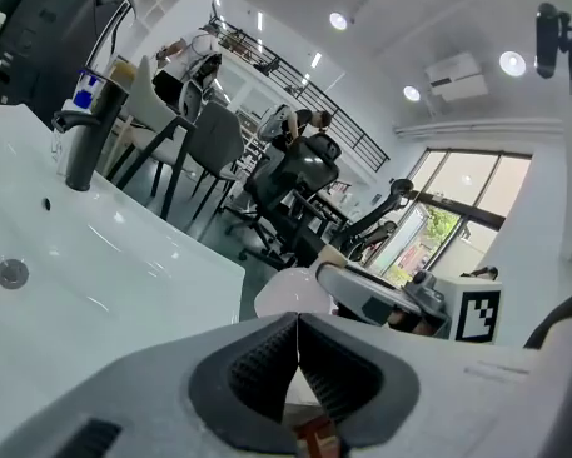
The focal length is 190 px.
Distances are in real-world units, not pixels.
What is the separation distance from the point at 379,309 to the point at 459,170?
233.70 inches

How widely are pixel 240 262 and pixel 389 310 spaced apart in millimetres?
1324

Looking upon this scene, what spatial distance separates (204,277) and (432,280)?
32.3cm

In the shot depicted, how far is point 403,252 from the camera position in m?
4.487

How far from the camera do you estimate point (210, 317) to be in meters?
0.247

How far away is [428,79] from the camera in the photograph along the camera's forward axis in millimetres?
3466

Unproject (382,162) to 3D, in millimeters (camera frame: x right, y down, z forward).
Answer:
(3584, -2491, 6270)

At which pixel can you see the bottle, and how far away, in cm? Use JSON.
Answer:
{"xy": [287, 293], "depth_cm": 18.4}

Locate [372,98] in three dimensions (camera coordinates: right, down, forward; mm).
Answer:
(2940, -4504, 5270)

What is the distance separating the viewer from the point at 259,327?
0.285ft

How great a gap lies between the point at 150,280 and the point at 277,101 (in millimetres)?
6237

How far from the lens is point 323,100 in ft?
17.651

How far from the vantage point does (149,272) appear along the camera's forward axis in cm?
23.6

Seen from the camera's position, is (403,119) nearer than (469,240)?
No

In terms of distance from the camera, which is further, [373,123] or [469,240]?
[373,123]

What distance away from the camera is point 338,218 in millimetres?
1944

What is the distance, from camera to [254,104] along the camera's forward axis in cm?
534.0

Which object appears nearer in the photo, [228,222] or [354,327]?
[354,327]
